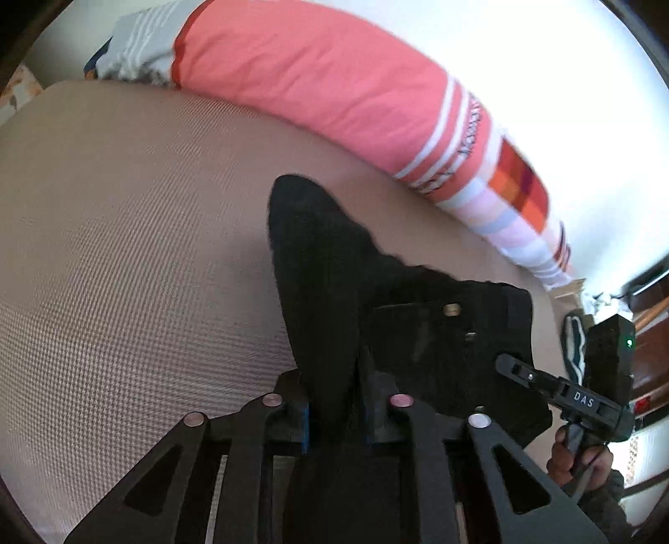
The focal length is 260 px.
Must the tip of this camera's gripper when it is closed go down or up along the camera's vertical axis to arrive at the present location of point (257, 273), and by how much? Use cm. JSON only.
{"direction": "up", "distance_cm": 4.1}

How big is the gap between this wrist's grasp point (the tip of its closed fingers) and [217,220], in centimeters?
11.5

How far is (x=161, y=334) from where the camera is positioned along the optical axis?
115 mm

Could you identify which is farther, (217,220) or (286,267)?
(217,220)

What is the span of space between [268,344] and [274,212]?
2.94 inches

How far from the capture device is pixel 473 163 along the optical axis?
0.818ft

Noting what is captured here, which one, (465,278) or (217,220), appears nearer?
(217,220)

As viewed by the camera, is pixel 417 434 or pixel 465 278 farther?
pixel 465 278

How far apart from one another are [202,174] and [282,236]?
109mm

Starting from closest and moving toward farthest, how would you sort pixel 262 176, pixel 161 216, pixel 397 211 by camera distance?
pixel 161 216, pixel 262 176, pixel 397 211

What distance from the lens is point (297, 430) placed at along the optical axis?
72 mm

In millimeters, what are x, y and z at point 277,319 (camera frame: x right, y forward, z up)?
(-36, 154, -22)

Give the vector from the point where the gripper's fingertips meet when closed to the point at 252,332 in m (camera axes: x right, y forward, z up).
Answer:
(-0.048, 0.013, 0.006)

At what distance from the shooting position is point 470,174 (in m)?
0.26

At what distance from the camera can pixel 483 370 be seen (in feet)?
0.62

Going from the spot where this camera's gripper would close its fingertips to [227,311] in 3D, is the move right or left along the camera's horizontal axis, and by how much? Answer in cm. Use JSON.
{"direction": "left", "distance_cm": 6.2}

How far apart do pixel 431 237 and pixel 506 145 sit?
0.17 metres

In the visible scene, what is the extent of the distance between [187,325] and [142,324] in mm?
27

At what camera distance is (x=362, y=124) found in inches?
9.09

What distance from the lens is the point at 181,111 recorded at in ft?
0.58

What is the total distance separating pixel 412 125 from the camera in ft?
0.74

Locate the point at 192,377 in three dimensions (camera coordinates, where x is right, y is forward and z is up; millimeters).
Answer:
(-76, 115, -49)

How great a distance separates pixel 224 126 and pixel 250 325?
190 millimetres

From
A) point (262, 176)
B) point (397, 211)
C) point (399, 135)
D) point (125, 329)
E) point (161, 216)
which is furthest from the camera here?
point (397, 211)

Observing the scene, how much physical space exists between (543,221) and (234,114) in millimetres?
462

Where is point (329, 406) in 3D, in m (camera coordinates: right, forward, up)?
(-0.003, 0.098, -0.050)

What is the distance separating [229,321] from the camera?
0.455 ft
